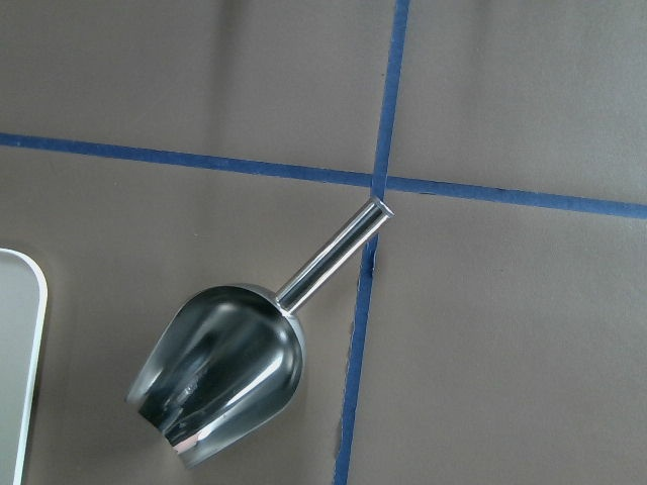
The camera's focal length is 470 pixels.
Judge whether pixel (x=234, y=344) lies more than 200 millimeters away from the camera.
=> Yes
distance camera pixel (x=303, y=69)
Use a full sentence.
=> From the viewpoint of this photo, pixel (x=303, y=69) is 355 millimeters away.
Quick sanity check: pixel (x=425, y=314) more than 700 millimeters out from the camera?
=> No
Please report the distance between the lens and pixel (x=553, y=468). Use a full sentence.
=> The depth of pixel (x=553, y=468) is 332 millimeters.
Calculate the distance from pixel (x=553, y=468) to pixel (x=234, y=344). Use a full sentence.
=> Taking depth into account, pixel (x=553, y=468) and pixel (x=234, y=344) are 243 millimeters apart.
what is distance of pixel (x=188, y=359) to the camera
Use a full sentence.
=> From the viewpoint of this photo, pixel (x=188, y=359) is 321 millimeters away.
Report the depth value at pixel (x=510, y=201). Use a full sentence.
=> The distance from the camera to pixel (x=510, y=201) is 339 millimeters.
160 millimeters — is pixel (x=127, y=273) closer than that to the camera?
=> No
